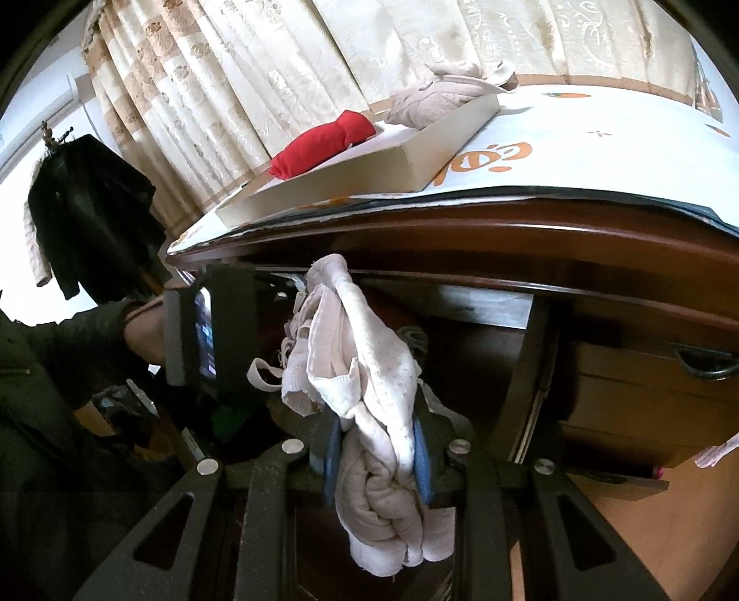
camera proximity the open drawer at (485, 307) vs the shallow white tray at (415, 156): the shallow white tray
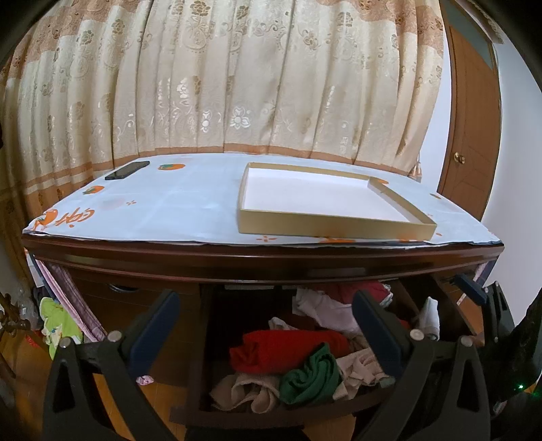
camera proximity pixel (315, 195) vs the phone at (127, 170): pixel (315, 195)
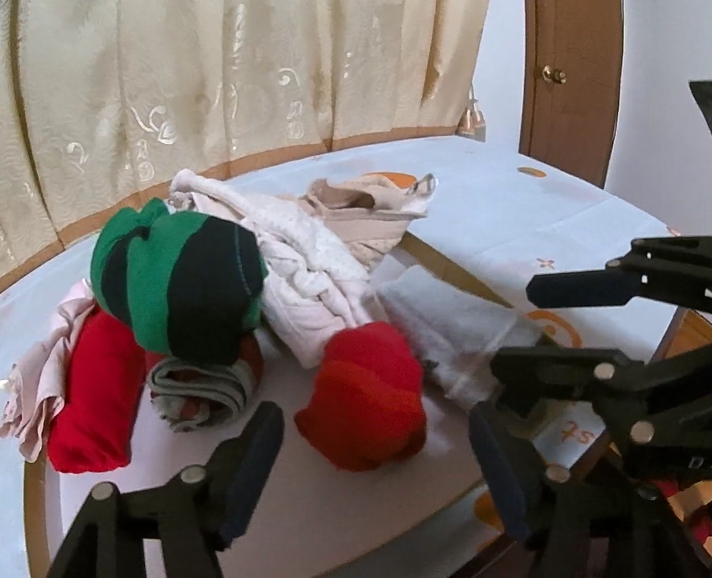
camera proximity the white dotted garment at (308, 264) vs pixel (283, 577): pixel (283, 577)
